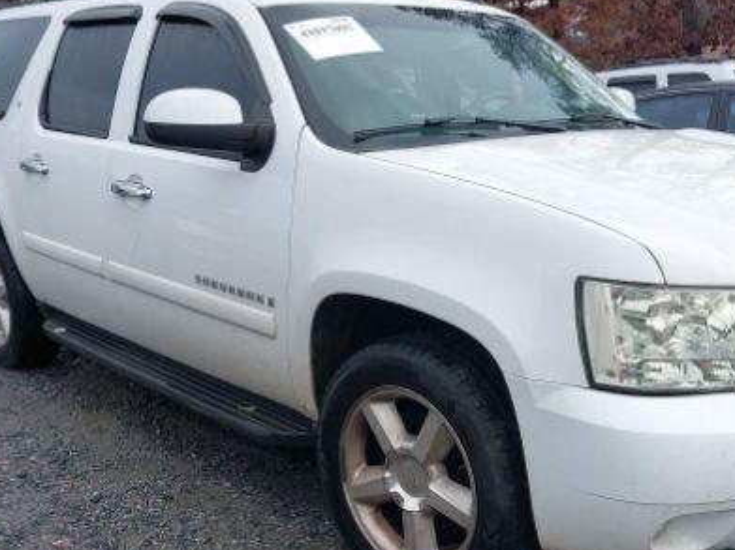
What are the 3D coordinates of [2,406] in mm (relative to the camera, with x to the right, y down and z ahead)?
(-1777, 647, 5032)

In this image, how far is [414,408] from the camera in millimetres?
3001

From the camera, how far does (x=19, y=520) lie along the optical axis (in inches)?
147

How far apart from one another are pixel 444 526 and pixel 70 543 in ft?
4.47

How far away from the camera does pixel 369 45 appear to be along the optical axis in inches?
142

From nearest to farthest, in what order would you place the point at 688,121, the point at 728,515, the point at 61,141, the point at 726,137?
1. the point at 728,515
2. the point at 726,137
3. the point at 61,141
4. the point at 688,121

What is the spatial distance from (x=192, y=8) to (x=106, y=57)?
26.2 inches

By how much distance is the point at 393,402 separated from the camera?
3.00 m

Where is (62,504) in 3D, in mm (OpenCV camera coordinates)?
(-1156, 874, 3880)

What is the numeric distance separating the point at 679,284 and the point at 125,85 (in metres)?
2.58

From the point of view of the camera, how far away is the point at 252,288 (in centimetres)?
338

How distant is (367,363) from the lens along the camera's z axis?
2946mm

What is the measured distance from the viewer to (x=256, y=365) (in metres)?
3.50

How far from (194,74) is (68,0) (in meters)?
1.44

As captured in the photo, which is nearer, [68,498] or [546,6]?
[68,498]

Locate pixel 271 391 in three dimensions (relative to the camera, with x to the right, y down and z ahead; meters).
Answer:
(-0.33, 0.40, 3.51)

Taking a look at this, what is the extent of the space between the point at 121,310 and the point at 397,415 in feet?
5.51

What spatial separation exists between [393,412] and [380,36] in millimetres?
1444

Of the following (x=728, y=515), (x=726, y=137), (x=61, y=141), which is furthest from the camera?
(x=61, y=141)

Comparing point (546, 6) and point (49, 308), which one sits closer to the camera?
point (49, 308)

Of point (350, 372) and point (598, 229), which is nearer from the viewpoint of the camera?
point (598, 229)

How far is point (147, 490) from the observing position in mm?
3977

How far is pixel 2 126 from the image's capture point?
5028 millimetres
